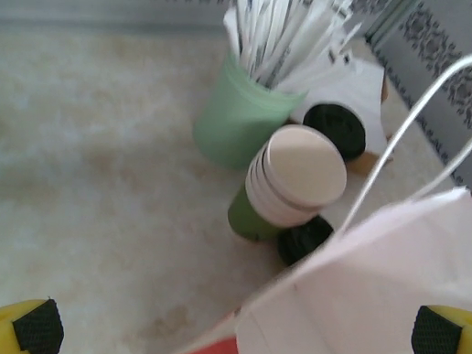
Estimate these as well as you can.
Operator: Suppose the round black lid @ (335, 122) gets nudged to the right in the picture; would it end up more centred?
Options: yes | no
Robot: no
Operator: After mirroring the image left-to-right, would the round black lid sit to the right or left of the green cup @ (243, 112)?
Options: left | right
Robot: left
